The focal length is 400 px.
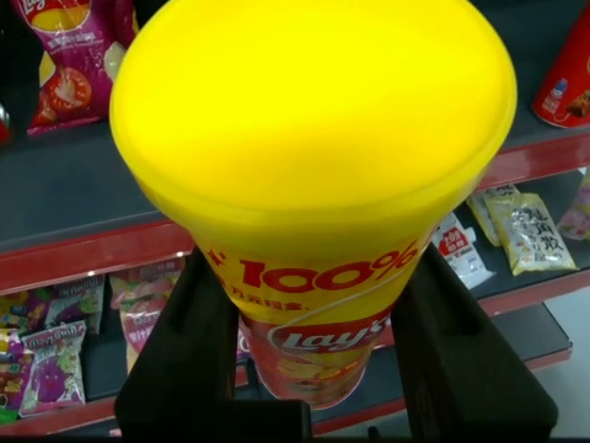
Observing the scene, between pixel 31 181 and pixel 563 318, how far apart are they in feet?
5.234

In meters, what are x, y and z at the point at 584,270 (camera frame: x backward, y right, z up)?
(-0.837, 0.590, -0.099)

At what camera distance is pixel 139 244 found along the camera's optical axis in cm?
37.1

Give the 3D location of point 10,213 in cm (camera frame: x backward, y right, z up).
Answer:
(-38.2, -27.5, 0.8)

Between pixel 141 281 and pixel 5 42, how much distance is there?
437 millimetres

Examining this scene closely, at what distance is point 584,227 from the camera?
33.57 inches

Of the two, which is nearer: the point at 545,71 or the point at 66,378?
the point at 545,71

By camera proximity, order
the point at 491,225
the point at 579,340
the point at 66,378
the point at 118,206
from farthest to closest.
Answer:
the point at 579,340
the point at 491,225
the point at 66,378
the point at 118,206

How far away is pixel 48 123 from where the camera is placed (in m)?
0.457

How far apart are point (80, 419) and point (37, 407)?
0.073 metres

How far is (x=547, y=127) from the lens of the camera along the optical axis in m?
0.453

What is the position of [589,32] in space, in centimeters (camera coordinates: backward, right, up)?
(-39.7, 28.2, 18.0)

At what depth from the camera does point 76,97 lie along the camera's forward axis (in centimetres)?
43.4

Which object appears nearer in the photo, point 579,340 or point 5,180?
point 5,180

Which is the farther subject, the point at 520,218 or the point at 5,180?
the point at 520,218

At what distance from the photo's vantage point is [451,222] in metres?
0.827

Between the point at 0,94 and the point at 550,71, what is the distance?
0.651 meters

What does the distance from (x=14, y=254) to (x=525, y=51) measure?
64.1cm

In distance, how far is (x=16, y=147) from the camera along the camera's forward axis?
0.450 meters

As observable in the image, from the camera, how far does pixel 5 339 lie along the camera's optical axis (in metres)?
0.713

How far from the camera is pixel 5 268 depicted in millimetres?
360

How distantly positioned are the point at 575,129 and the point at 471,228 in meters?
0.407

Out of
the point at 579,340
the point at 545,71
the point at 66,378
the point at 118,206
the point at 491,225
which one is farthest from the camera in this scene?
the point at 579,340
